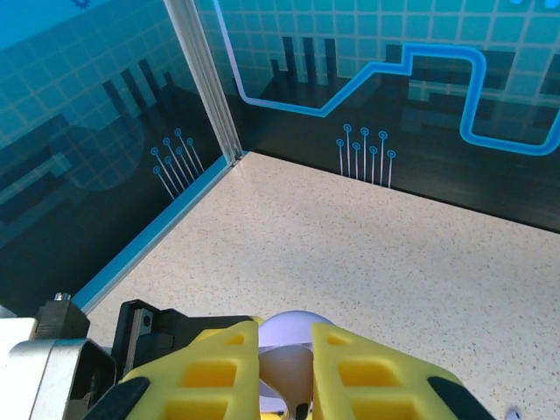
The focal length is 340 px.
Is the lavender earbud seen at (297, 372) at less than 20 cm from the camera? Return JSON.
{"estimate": true}

